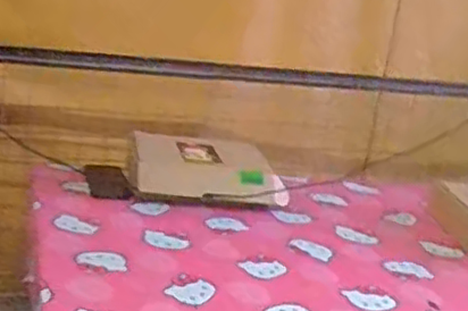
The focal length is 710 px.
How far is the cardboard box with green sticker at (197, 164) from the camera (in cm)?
141.4
